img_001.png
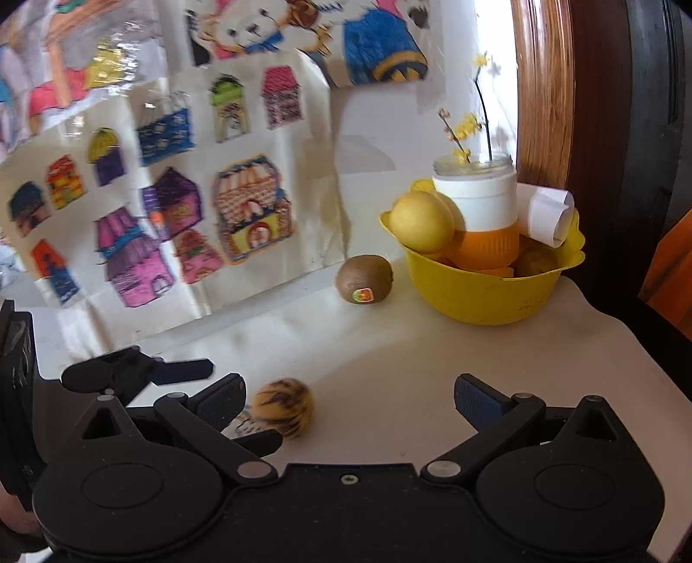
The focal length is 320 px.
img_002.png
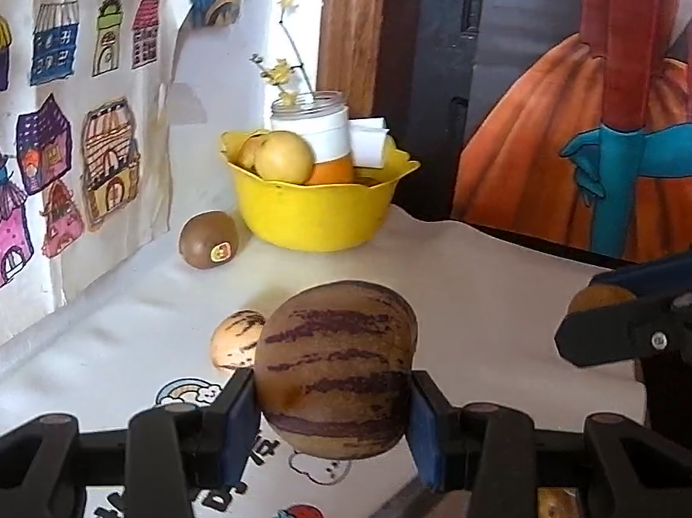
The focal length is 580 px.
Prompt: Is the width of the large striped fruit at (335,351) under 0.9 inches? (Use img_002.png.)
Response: No

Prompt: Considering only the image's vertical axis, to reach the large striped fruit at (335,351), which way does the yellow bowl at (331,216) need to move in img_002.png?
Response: Down

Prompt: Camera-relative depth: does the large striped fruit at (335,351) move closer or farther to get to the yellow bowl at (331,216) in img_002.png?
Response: Farther

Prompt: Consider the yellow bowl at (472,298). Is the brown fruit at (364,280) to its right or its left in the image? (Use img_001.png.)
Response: Left

